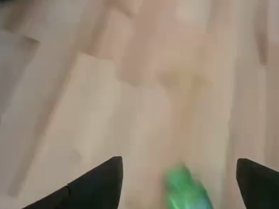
Query: Looking at this photo, what's the depth of the green tube @ (192,208), in cm?
Result: 19.4
Query: Is my end effector aligned on the green tube @ (192,208) inside 3.4 cm?
Result: no
